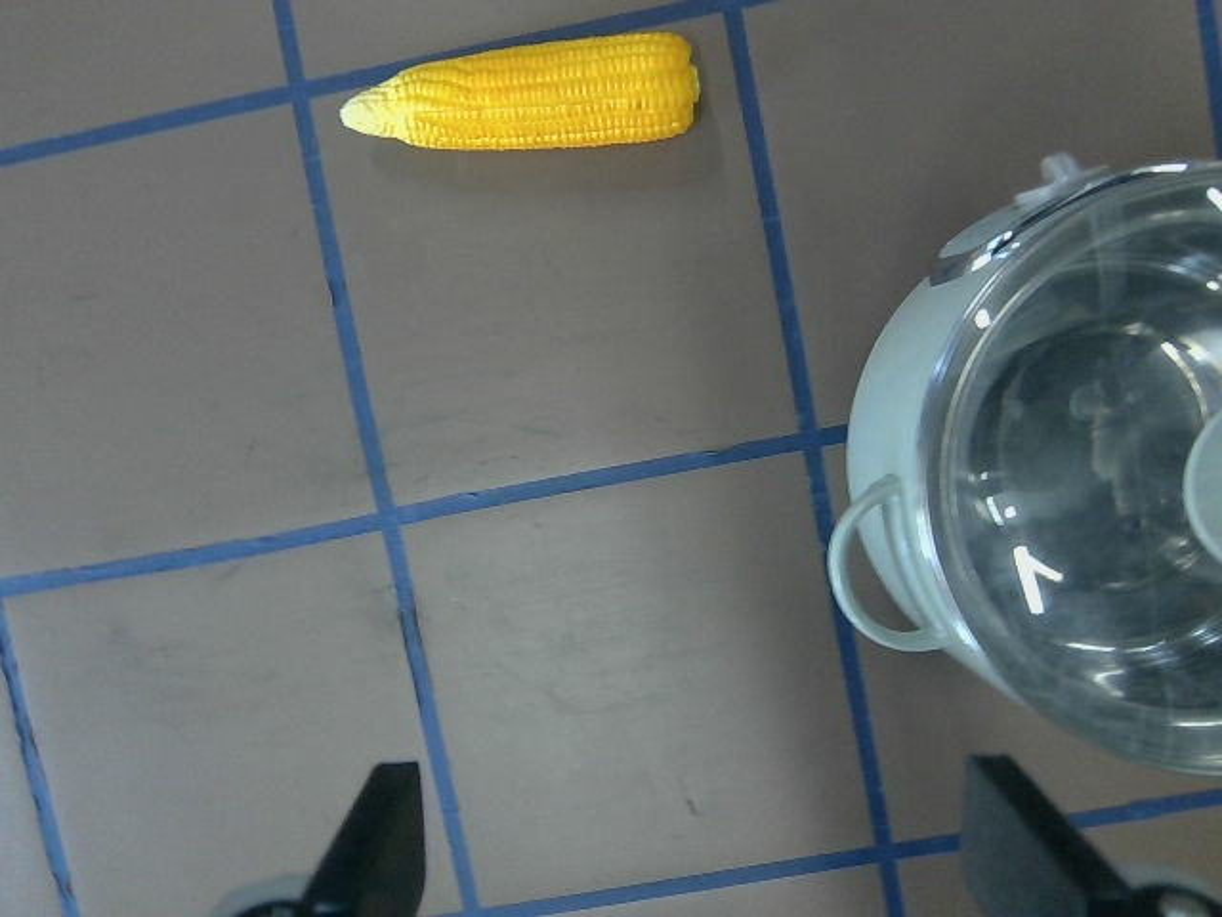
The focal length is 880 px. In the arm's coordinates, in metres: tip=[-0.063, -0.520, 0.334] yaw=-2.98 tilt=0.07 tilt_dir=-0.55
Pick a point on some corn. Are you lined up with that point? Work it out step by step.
Corn: at (617, 86)
Where the gripper would land: (672, 529)
Gap right in the picture ≈ -0.027 m
Gap up in the picture ≈ 0.227 m
Picture right, in the arm's axes = (cos(yaw), sin(yaw)) = (cos(-2.98), sin(-2.98)) = (-0.987, -0.161)
Picture up, in the arm's axes = (-sin(yaw), cos(yaw)) = (0.161, -0.987)
Move = gap right * picture right + gap up * picture up = -0.027 * (-0.987, -0.161) + 0.227 * (0.161, -0.987) = (0.063, -0.220) m
Target = tip + move = (-0.063, -0.520) + (0.063, -0.220) = (0.000, -0.740) m
Length of the move = sqrt(0.063^2 + (-0.220)^2) = 0.229 m
Lined up (within 0.02 m)? 0.229 >= 0.02, so no
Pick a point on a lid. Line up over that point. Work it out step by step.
Lid: at (1072, 428)
Where the gripper would land: (672, 529)
Gap right in the picture ≈ 0.199 m
Gap up in the picture ≈ 0.057 m
Picture right, in the arm's axes = (cos(yaw), sin(yaw)) = (cos(-2.98), sin(-2.98)) = (-0.987, -0.161)
Picture up, in the arm's axes = (-sin(yaw), cos(yaw)) = (0.161, -0.987)
Move = gap right * picture right + gap up * picture up = 0.199 * (-0.987, -0.161) + 0.057 * (0.161, -0.987) = (-0.187, -0.088) m
Target = tip + move = (-0.063, -0.520) + (-0.187, -0.088) = (-0.250, -0.608) m
Length of the move = sqrt((-0.187)^2 + (-0.088)^2) = 0.207 m
Already lined up (within 0.02 m)? 0.207 >= 0.02, so no
